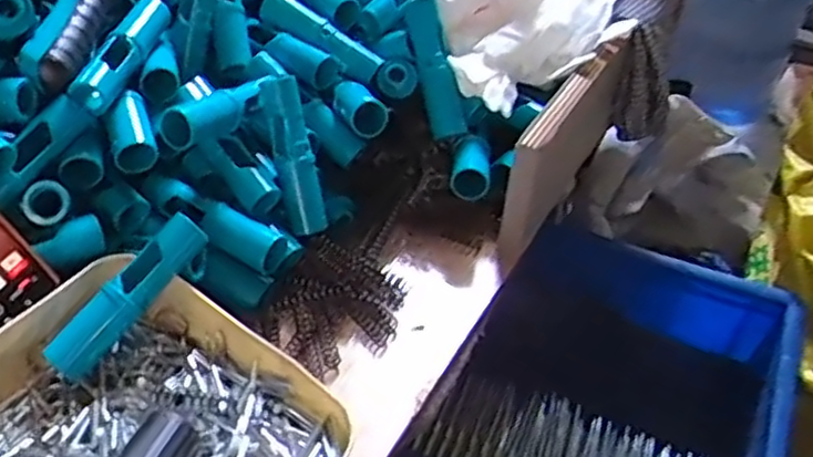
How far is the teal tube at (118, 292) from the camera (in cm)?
47.9
